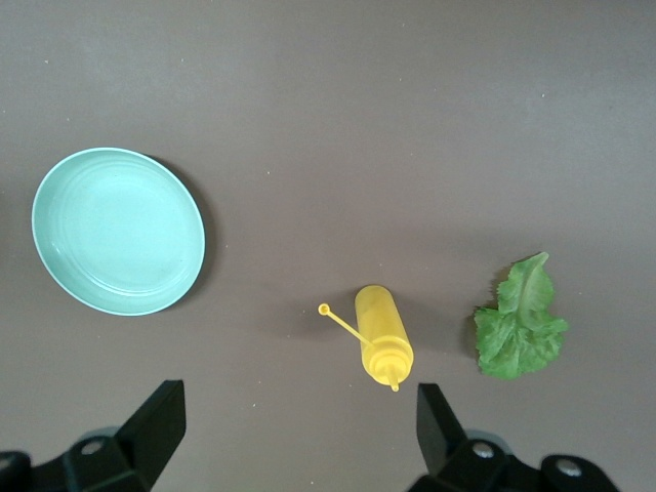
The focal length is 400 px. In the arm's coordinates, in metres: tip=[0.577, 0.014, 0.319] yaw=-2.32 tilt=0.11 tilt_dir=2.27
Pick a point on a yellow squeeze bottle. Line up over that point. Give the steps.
Yellow squeeze bottle: pixel (383, 338)
Where the gripper would land: (322, 236)
Error right in the picture ≈ 0.058 m
Error up in the picture ≈ -0.069 m
Picture right, in the arm's axes = (cos(yaw), sin(yaw)) = (cos(-2.32), sin(-2.32)) = (-0.681, -0.732)
Picture up, in the arm's axes = (-sin(yaw), cos(yaw)) = (0.732, -0.681)
Move = error right × picture right + error up × picture up = 0.058 × (-0.681, -0.732) + (-0.069) × (0.732, -0.681) = (-0.090, 0.005) m
Goal = tip + move = (0.577, 0.014) + (-0.090, 0.005) = (0.487, 0.019) m
Distance to move = √((-0.090)² + 0.005²) = 0.090 m
Lined up before the move (within 0.02 m)? 0.090 ≥ 0.02, so no
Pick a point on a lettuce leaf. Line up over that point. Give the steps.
Lettuce leaf: pixel (520, 326)
Where the gripper would land: (322, 236)
Error right in the picture ≈ 0.246 m
Error up in the picture ≈ -0.116 m
Picture right, in the arm's axes = (cos(yaw), sin(yaw)) = (cos(-2.32), sin(-2.32)) = (-0.681, -0.732)
Picture up, in the arm's axes = (-sin(yaw), cos(yaw)) = (0.732, -0.681)
Move = error right × picture right + error up × picture up = 0.246 × (-0.681, -0.732) + (-0.116) × (0.732, -0.681) = (-0.252, -0.101) m
Goal = tip + move = (0.577, 0.014) + (-0.252, -0.101) = (0.325, -0.087) m
Distance to move = √((-0.252)² + (-0.101)²) = 0.271 m
Lined up before the move (within 0.02 m)? 0.271 ≥ 0.02, so no
